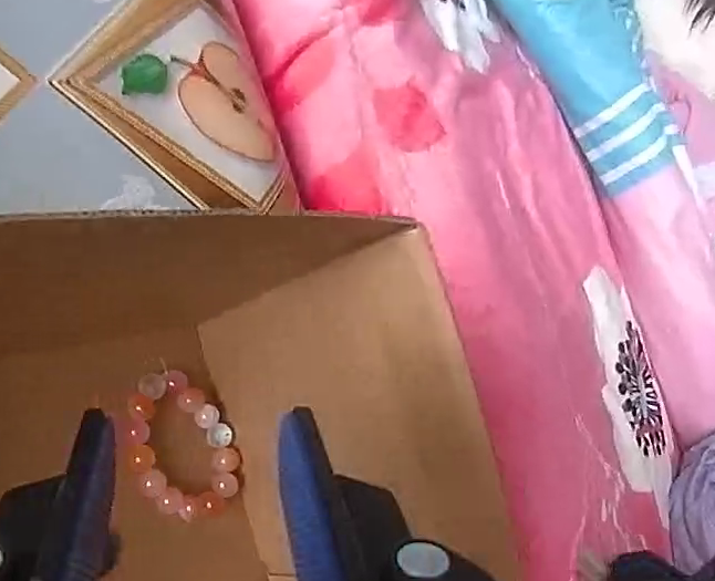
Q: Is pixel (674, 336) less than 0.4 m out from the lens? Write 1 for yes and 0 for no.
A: 0
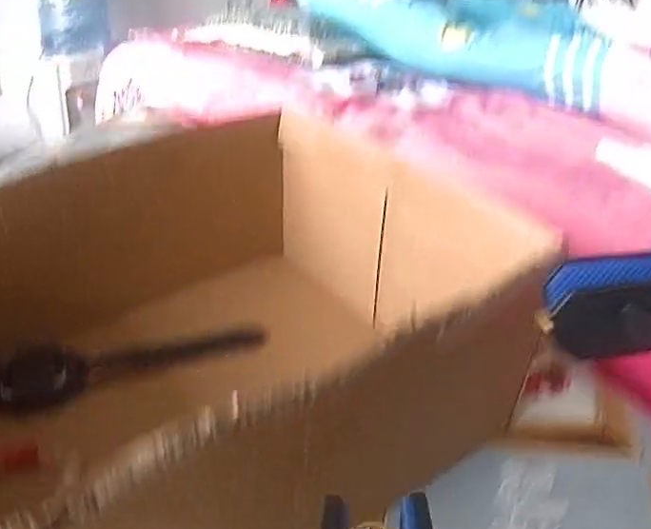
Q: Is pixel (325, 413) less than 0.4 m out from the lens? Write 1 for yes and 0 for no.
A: 1
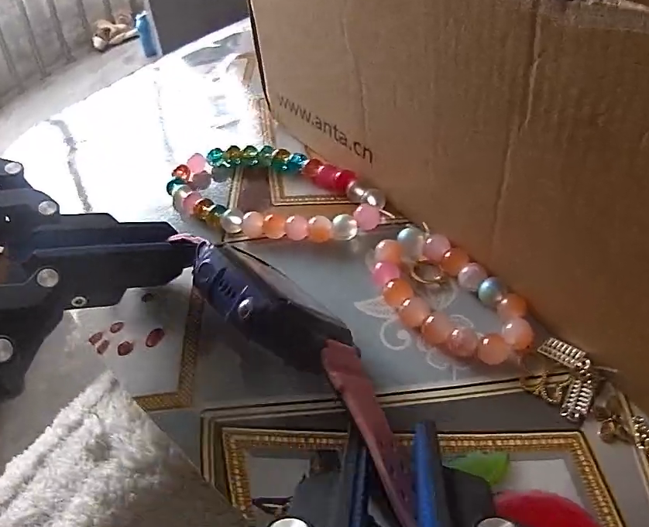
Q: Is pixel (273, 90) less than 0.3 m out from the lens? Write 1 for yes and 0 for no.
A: 1
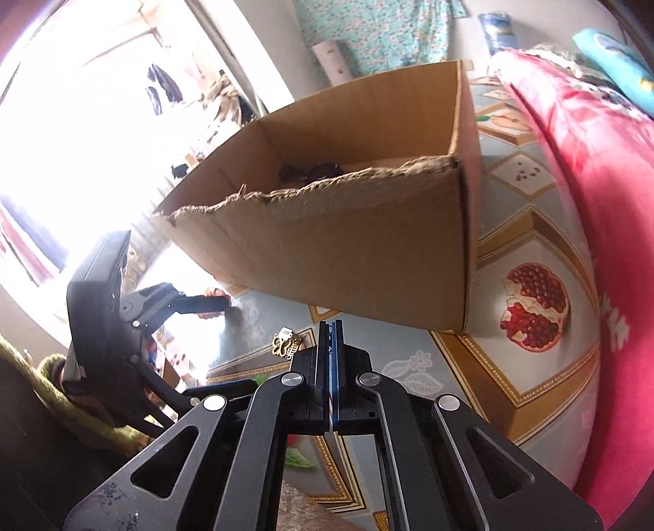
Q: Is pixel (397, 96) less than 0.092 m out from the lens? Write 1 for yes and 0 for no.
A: 0
